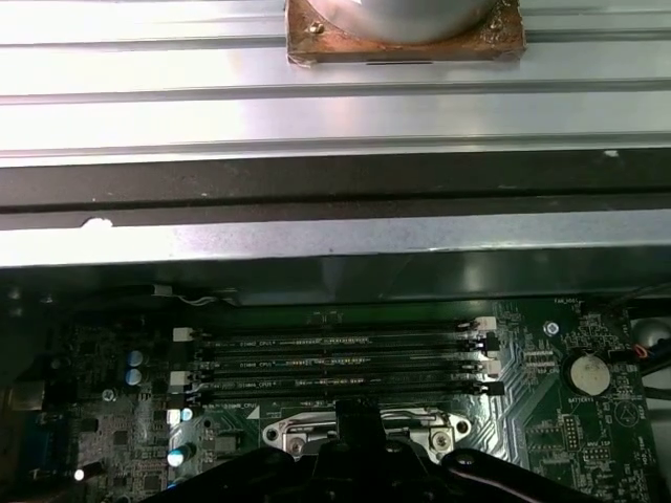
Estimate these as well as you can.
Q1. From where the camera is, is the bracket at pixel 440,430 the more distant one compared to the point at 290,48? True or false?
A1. False

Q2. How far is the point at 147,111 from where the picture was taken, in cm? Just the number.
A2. 26.9

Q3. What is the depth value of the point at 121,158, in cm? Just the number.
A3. 26.1

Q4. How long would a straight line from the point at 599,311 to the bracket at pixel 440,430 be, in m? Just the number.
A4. 0.107

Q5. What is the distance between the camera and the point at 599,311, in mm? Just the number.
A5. 220

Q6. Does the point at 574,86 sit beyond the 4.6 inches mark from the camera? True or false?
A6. True

